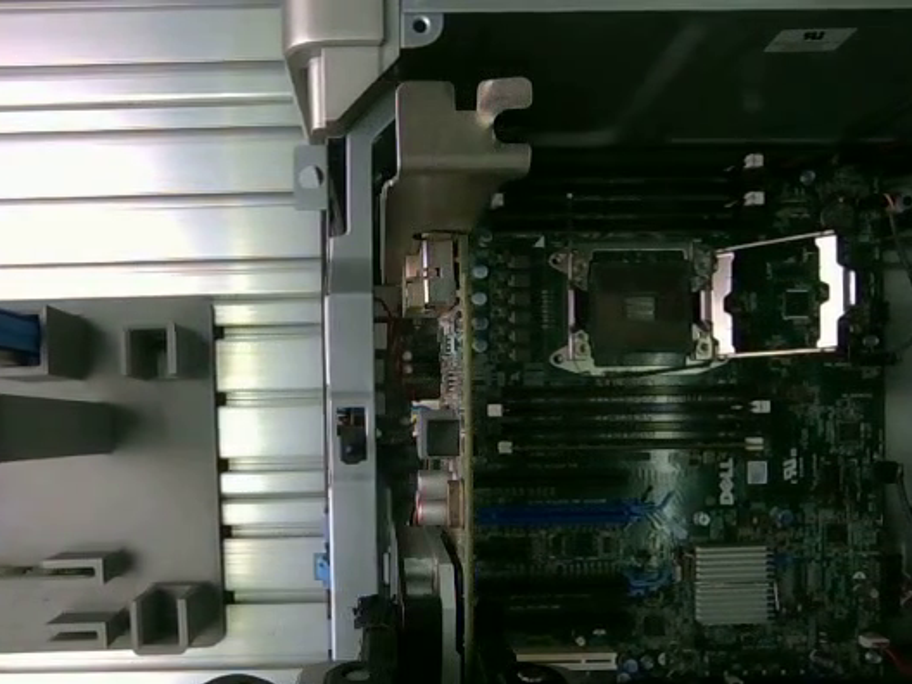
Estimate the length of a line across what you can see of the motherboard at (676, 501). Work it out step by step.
Real size ~ 25.8 cm
Endpoints: (661, 226), (687, 676)
Apparent size = sqrt((687 - 661)**2 + (676 - 226)**2) = 451 px
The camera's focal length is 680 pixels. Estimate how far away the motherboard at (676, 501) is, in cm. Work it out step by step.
Depth = focal length * real size / apparent size = 680 * 25.8 / 451 = 38.9 cm
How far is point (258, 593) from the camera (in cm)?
40.7
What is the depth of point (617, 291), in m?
0.384
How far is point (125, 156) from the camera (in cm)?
40.5
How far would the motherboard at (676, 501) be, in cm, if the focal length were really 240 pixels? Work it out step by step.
Depth = focal length * real size / apparent size = 240 * 25.8 / 451 = 13.7 cm
